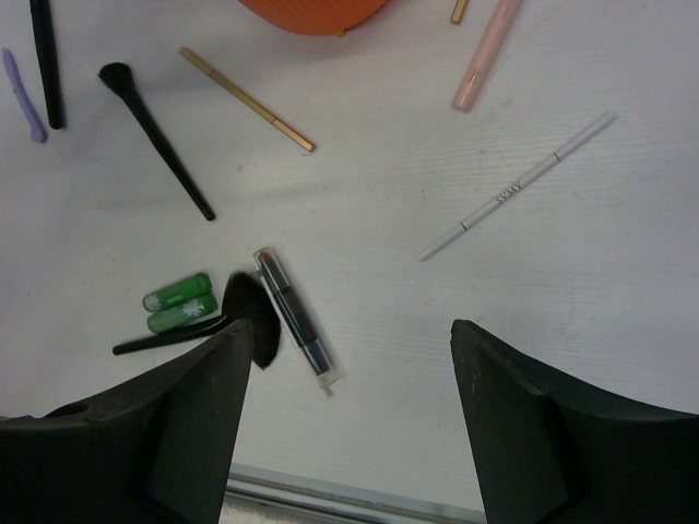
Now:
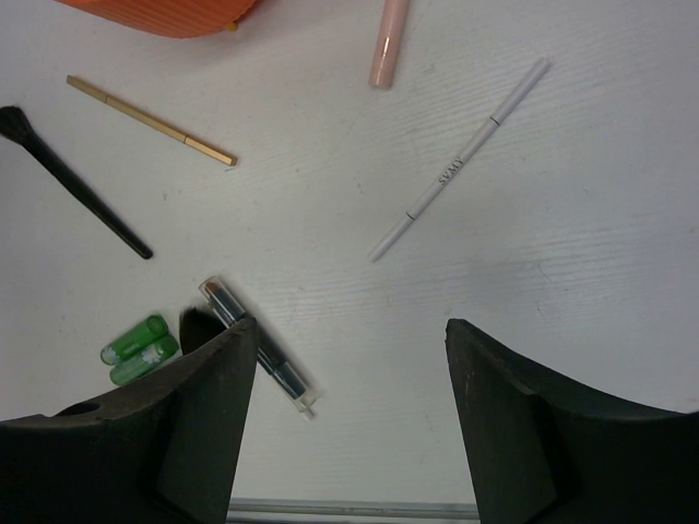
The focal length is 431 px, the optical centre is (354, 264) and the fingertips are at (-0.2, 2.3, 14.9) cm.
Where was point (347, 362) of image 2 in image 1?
[374, 350]
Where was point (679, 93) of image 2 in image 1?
out of view
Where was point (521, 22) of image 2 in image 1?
[596, 78]
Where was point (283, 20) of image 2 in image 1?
[388, 36]
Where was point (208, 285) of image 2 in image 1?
[261, 254]
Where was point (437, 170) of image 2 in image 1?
[496, 190]
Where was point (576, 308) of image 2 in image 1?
[598, 337]
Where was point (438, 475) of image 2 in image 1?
[437, 474]
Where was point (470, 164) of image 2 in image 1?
[527, 191]
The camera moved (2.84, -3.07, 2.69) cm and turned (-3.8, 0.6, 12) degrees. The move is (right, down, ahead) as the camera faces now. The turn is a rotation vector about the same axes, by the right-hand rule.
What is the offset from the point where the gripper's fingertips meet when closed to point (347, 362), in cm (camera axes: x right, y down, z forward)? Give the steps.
In image 1: (374, 350)
Lens distortion: small
Without the rotation = (374, 350) rotated by (3.8, -0.6, -12) degrees = (384, 315)
Parallax in y = 315 − 362 = -47 px
Pixels from centre = 315 − 264 = 51 px
Depth = (focal length × move down − pixels from centre × move ahead) / parallax = (431 × (-3.07) − 51 × 2.69) / (-47) = (-1323.17 − 137.19) / (-47) = -1460.36 / (-47) = 31.1 cm
Right of the camera = (x − centre x) × depth / focal length = (347 − 354) × 31.1 / 431 = -0.5 cm
Down from the camera = (y − centre y) × depth / focal length = (362 − 264) × 31.1 / 431 = 7.1 cm
From the fingertips = (right, down, depth) − fingertips = (-0.5, 7.1, 31.1) − (-0.2, 2.3, 14.9) = (-0.3, 4.8, 16.2) cm
Is that point where the fingertips would close? no
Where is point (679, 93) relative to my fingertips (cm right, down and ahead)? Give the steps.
In image 1: out of view, so can't triangulate
Estimated depth ≈ 21.8 cm
Right of the camera ≈ 16.7 cm
Down from the camera ≈ -8.8 cm
From the fingertips = (right, down, depth) − fingertips = (16.7, -8.8, 21.8) − (-0.2, 2.3, 14.9) = (16.9, -11.1, 6.9) cm
Is that point where the fingertips would close? no
